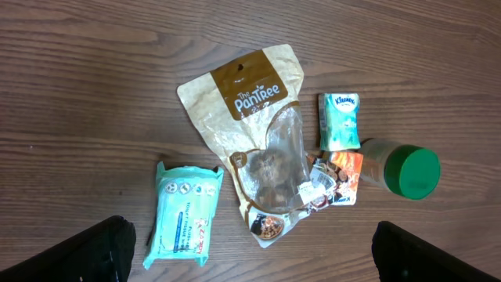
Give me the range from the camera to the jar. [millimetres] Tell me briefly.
Approximately 300 mm.
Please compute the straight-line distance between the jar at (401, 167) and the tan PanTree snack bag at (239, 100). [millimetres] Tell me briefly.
About 207 mm, straight-line.
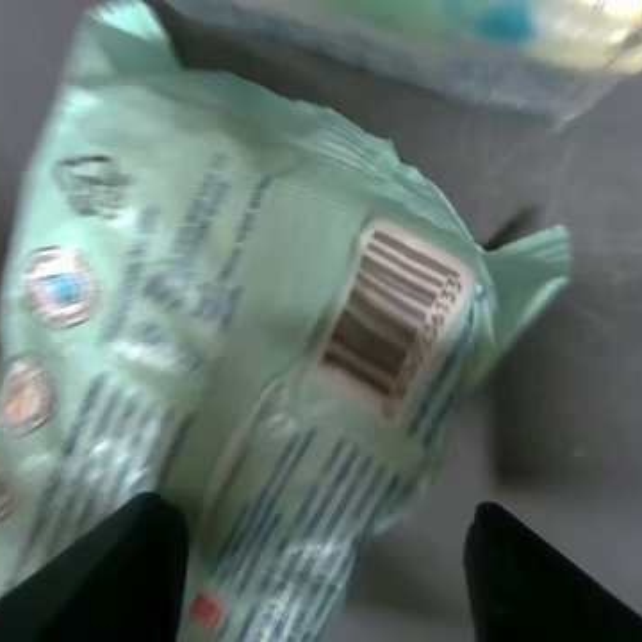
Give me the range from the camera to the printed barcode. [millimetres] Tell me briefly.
Approximately 82 mm.
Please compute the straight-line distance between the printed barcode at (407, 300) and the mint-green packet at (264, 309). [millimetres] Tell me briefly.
About 20 mm, straight-line.
